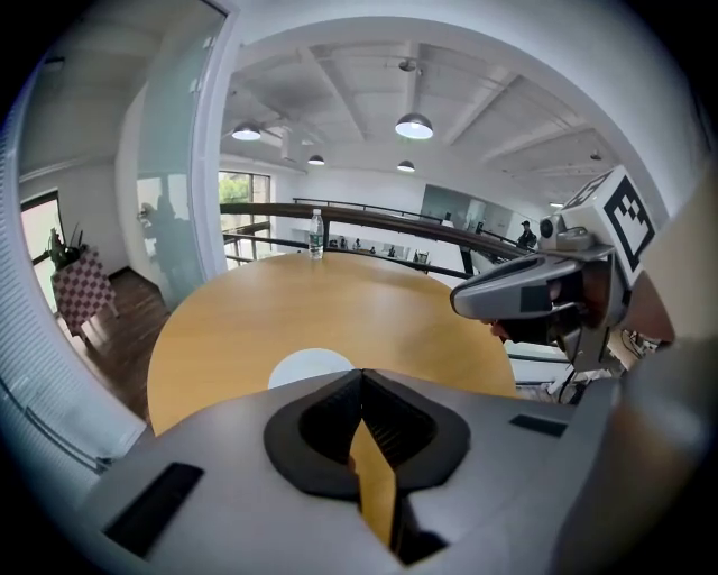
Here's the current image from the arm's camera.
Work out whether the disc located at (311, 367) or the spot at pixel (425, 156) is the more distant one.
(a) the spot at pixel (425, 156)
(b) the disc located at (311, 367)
(a) the spot at pixel (425, 156)
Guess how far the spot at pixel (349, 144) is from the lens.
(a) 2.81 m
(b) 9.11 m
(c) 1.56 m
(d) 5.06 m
(d) 5.06 m
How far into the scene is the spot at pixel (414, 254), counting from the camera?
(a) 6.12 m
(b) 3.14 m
(a) 6.12 m
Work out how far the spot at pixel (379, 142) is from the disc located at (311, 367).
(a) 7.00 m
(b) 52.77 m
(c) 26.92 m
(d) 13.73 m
(a) 7.00 m
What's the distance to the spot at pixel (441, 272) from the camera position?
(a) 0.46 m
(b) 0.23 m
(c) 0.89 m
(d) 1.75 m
(c) 0.89 m
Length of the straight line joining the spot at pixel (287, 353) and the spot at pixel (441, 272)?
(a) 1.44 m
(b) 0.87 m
(b) 0.87 m
